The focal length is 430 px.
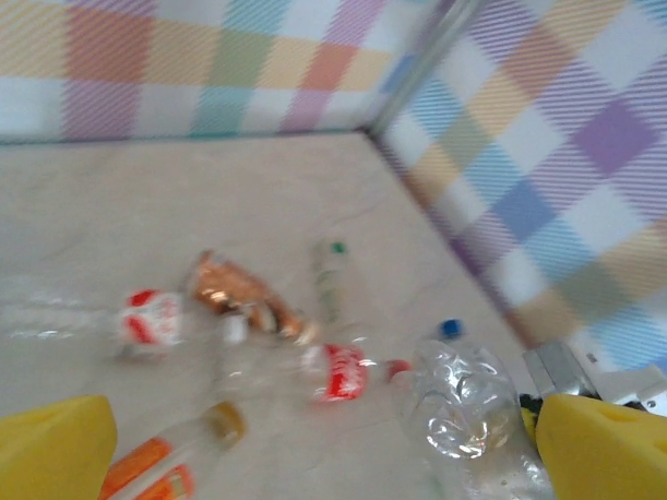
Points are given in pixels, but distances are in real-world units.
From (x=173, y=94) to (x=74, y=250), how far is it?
257mm

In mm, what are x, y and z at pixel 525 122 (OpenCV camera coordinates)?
(327, -216, 736)

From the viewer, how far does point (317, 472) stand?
0.440 metres

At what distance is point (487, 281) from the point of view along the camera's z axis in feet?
2.772

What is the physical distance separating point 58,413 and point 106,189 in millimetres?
504

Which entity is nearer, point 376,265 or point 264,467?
point 264,467

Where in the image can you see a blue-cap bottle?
(471,418)

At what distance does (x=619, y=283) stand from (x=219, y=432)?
64.0cm

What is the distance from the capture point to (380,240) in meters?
0.716

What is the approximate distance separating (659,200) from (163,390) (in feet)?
2.316

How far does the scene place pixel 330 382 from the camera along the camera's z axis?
0.452 metres

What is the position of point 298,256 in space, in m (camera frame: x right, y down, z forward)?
(-0.049, 0.008, 0.605)

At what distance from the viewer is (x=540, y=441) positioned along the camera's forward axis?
3.69 inches

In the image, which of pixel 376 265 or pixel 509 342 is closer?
pixel 376 265

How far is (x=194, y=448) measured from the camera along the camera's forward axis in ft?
1.303

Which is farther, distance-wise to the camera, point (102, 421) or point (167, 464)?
point (167, 464)

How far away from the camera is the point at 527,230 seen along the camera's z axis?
0.770 metres

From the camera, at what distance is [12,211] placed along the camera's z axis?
1.453 ft
